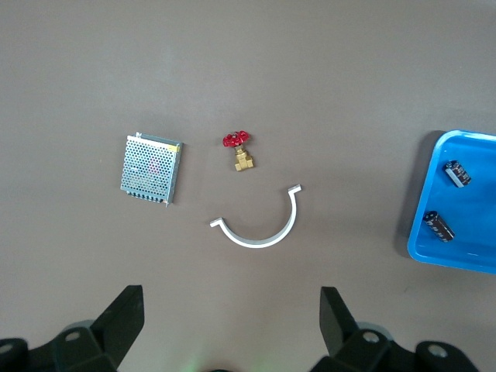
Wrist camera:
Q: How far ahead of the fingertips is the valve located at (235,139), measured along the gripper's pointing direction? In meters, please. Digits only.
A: 0.409
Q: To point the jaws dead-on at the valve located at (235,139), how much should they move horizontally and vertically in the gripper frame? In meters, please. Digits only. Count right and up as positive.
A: -0.019, 0.119
